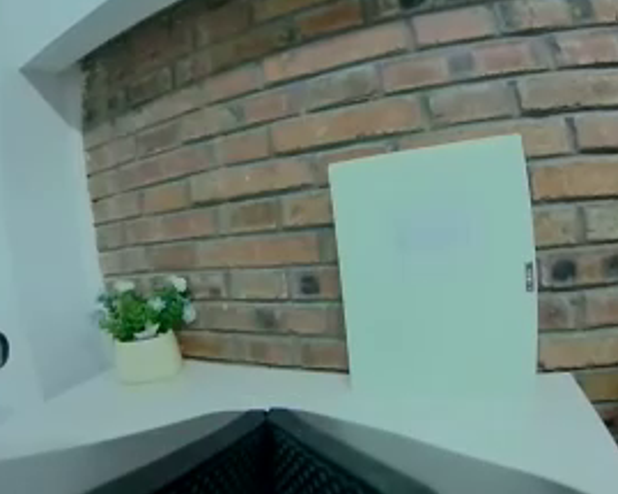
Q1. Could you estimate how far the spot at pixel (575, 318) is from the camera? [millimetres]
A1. 422

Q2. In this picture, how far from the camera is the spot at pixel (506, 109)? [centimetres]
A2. 42.3

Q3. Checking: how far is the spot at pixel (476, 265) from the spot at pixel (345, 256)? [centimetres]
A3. 16.2

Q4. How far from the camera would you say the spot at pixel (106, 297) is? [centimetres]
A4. 57.8

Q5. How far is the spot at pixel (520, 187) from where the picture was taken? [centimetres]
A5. 37.7

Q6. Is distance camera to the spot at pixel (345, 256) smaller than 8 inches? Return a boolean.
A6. False

